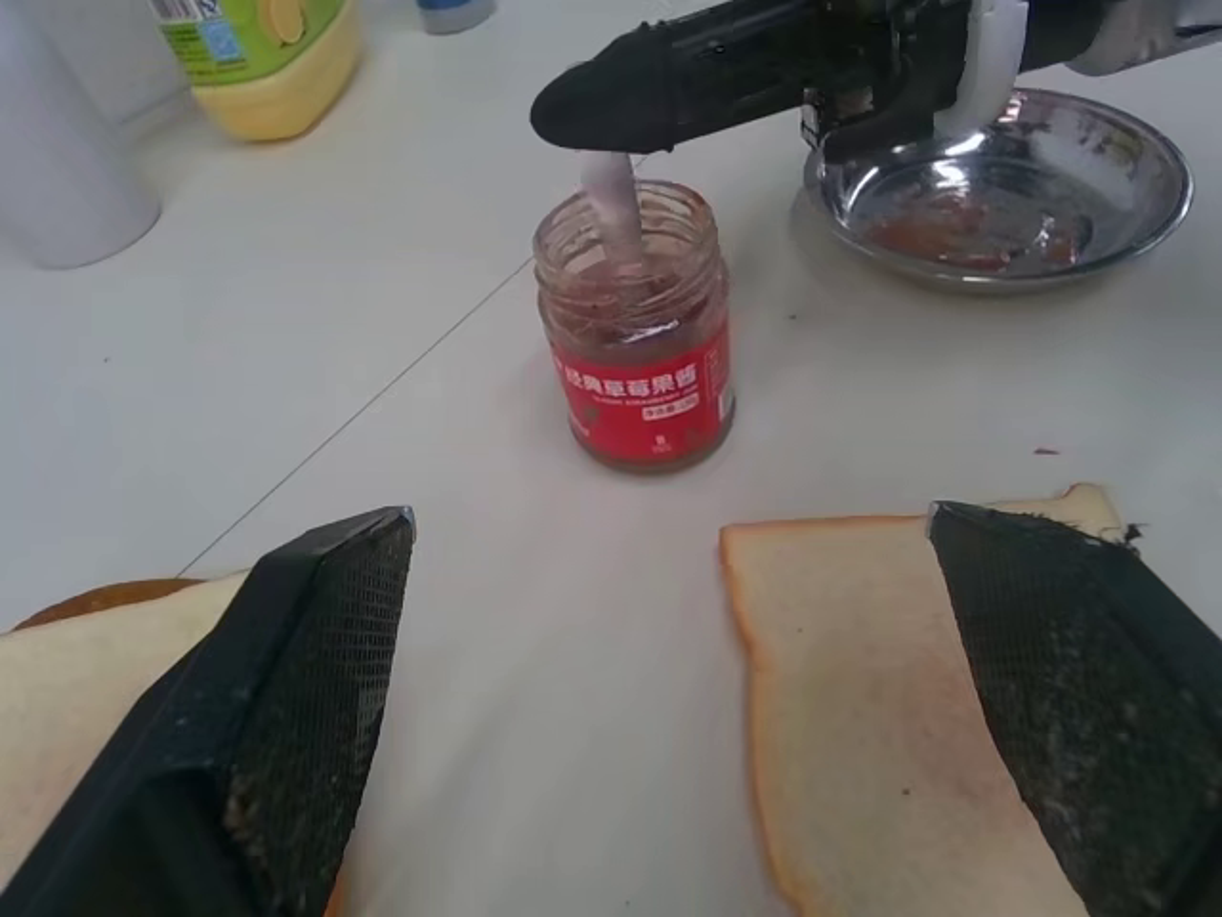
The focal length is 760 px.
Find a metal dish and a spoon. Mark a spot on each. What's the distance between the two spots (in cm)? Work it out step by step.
Metal dish: at (993, 193), depth ≈ 31.3 cm
Spoon: at (611, 201), depth ≈ 20.4 cm
Offset in the image plane ≈ 16.5 cm
Depth offset = 31.3 − 20.4 = 10.9 cm
Straight-line distance = √(offset in the image plane² + depth offset²) = √(16.5² + 10.9²) = 19.8 cm
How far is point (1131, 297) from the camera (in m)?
0.269
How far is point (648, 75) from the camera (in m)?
0.189
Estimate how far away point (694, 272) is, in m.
0.197
